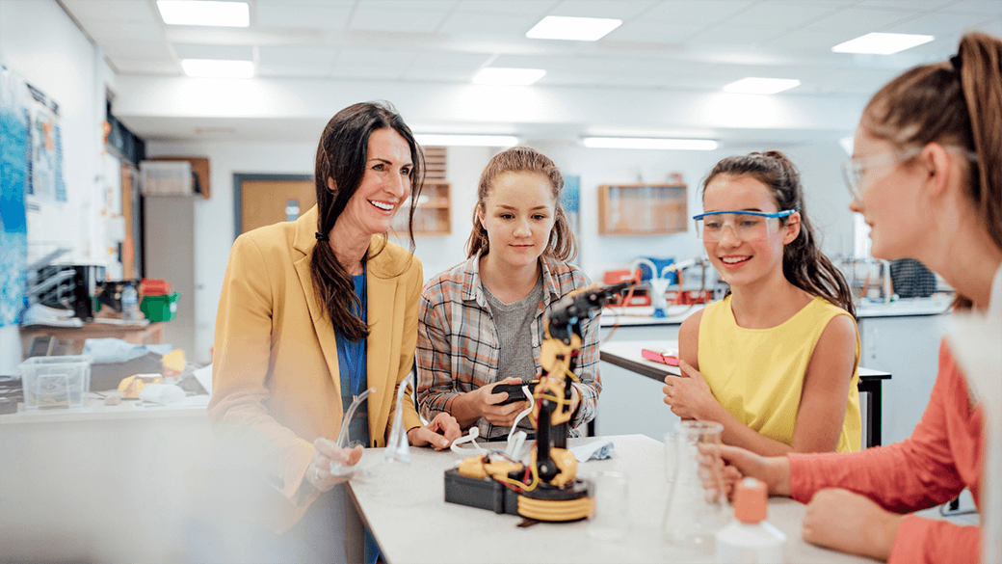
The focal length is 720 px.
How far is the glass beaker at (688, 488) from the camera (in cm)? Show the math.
Opposite edges: (702, 421), (696, 550)
True span ≈ 17.0 cm
Span in pixels = sqrt((702 - 696)^2 + (550 - 421)^2) = 129 px
Depth = focal length * true span / span in pixels = 720 * 17.0 / 129 = 94.9 cm
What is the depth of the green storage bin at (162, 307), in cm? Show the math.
Opposite edges: (139, 309), (177, 305)
True span ≈ 22.7 cm
Span in pixels = sqrt((177 - 139)^2 + (309 - 305)^2) = 38 px
Depth = focal length * true span / span in pixels = 720 * 22.7 / 38 = 430.1 cm
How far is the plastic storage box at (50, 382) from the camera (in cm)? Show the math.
Opposite edges: (22, 382), (89, 382)
True span ≈ 20.5 cm
Span in pixels = 89 - 22 = 67 px
Depth = focal length * true span / span in pixels = 720 * 20.5 / 67 = 220.3 cm
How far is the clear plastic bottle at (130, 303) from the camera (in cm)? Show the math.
Opposite edges: (128, 282), (136, 320)
True span ≈ 22.1 cm
Span in pixels = sqrt((136 - 128)^2 + (320 - 282)^2) = 39 px
Depth = focal length * true span / span in pixels = 720 * 22.1 / 39 = 408.0 cm
